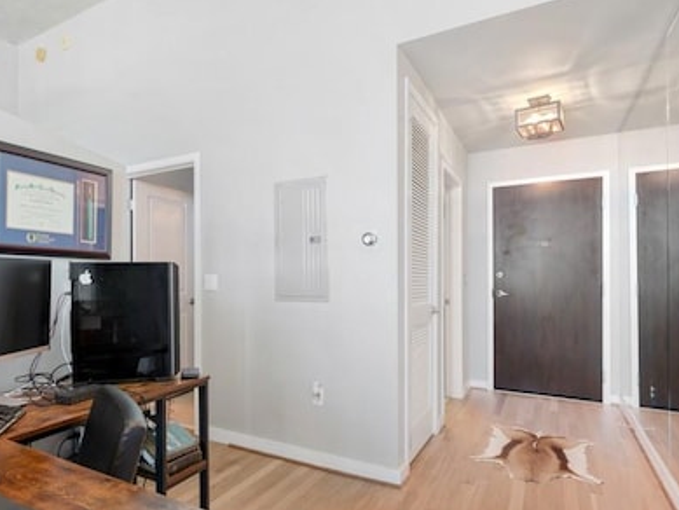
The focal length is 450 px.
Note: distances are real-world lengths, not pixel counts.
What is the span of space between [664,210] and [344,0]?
249cm

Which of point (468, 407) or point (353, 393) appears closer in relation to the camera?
point (353, 393)

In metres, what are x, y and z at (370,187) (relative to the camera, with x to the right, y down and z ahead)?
(0.15, -0.37, 2.60)

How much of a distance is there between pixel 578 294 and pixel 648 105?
161 cm

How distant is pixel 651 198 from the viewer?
3745mm

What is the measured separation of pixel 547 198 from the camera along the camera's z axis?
4.59 m

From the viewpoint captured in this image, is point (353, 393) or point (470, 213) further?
point (470, 213)

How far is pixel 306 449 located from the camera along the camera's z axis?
2653 mm

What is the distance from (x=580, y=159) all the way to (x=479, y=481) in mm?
3155

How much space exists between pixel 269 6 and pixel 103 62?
1.58 metres

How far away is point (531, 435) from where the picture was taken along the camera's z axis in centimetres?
338

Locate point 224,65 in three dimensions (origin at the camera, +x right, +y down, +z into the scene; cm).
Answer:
(-80, -128, 301)

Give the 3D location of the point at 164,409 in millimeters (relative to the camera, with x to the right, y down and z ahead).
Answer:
(-683, 602, 1609)

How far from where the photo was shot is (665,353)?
3059 millimetres

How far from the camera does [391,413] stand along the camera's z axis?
249 centimetres

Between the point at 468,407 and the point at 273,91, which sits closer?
the point at 273,91

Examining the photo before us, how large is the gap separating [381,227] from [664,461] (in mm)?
1990

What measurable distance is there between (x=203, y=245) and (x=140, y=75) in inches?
57.2

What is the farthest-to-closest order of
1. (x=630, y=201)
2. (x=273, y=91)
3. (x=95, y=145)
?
(x=630, y=201), (x=95, y=145), (x=273, y=91)

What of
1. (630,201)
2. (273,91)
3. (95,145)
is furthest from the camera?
(630,201)

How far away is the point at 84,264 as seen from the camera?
1726 millimetres

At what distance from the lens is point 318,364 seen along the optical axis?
267 centimetres

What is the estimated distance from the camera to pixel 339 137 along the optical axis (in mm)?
2687
